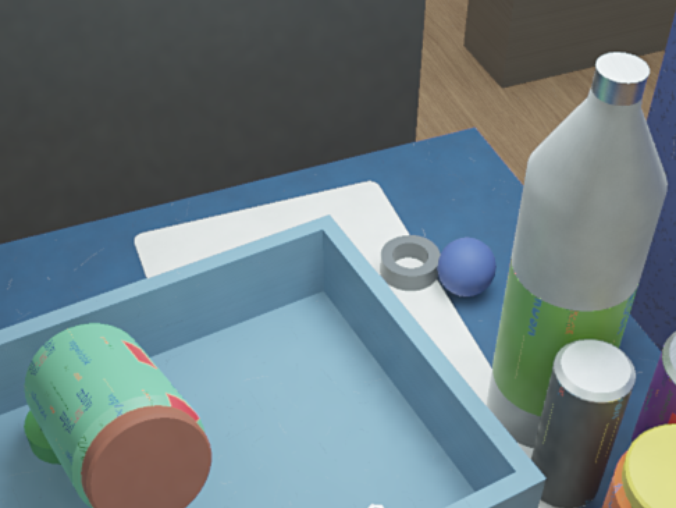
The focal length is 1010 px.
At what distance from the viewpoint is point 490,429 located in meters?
0.684

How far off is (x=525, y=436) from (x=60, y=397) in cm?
33.9

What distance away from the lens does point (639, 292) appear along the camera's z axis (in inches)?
50.65

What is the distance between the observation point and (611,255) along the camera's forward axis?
622mm

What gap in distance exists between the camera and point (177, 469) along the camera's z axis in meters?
0.631

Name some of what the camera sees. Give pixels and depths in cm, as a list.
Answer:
- can (580, 421): 64.8 cm
- jar (117, 426): 60.5 cm
- bottle (577, 241): 61.7 cm

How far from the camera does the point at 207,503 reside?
28.54 inches

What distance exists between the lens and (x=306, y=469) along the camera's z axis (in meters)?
0.746

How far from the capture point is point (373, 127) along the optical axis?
1.217m

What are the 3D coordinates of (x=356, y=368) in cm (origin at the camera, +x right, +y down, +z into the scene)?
(1.5, 9.3, 81.8)

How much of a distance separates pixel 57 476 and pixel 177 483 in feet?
0.495

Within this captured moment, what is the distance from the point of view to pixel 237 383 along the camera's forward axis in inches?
31.73

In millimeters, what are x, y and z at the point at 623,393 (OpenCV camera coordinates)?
(183, 89, 635)
